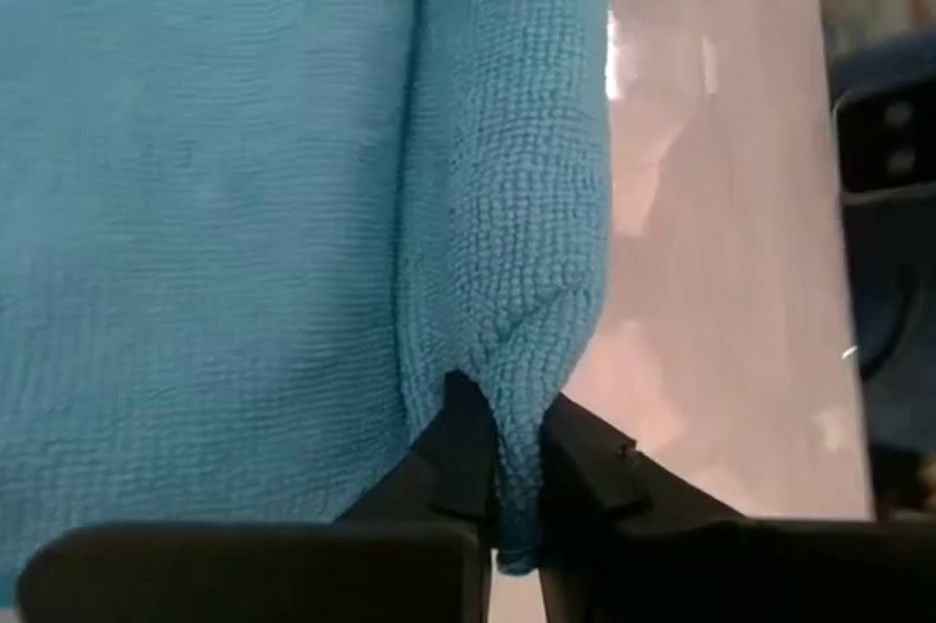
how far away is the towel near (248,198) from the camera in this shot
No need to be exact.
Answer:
Somewhere near 11 cm.
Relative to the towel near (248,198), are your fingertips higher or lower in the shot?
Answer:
The fingertips are lower in the shot.
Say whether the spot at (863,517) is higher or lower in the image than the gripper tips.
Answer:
In the image, the spot at (863,517) appears lower than the gripper tips.
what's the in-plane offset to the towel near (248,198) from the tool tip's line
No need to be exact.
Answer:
5 cm left and 4 cm up, then it's aligned.
